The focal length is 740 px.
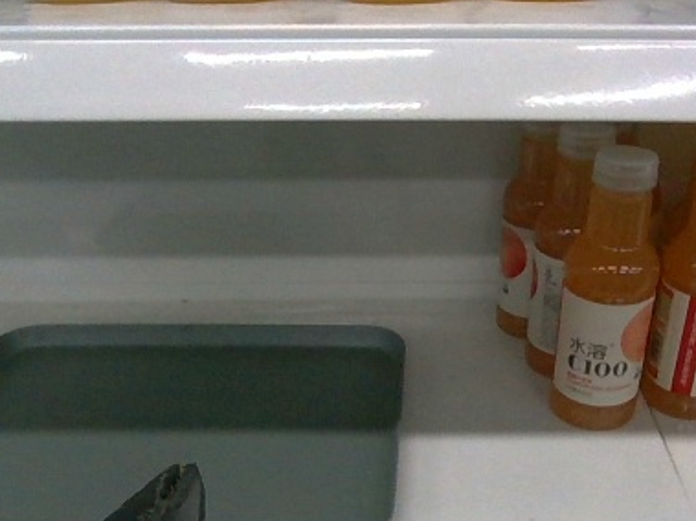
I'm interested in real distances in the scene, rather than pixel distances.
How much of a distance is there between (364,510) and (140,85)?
283mm

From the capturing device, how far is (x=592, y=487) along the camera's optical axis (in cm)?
44.8

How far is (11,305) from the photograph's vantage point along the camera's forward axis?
708 mm

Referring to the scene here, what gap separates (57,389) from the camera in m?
0.587

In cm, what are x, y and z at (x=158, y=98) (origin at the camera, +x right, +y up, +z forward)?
(-6.4, 5.6, 26.8)

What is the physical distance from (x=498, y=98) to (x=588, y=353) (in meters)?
0.274

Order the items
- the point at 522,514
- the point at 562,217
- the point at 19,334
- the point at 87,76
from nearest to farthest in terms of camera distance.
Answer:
the point at 87,76
the point at 522,514
the point at 562,217
the point at 19,334

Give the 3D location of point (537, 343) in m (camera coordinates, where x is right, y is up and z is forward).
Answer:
(0.149, -0.066, 0.566)

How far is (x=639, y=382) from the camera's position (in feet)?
1.726

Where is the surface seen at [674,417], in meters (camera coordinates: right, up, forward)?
(0.238, -0.114, 0.507)

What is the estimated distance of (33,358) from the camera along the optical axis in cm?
63.1

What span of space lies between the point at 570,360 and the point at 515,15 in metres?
0.283

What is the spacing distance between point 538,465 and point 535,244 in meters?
0.171

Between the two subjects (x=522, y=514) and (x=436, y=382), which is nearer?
(x=522, y=514)

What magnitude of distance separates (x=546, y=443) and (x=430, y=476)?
0.287ft

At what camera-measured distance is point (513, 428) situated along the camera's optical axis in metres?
0.507

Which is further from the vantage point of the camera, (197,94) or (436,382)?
(436,382)

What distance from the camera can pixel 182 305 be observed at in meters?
0.688

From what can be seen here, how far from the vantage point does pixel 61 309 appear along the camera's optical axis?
697 mm

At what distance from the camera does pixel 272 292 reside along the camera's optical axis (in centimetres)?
67.8

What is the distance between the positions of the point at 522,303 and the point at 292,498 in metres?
0.259

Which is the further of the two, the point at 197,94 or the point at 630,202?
the point at 630,202

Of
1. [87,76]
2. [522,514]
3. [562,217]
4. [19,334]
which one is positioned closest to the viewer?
[87,76]
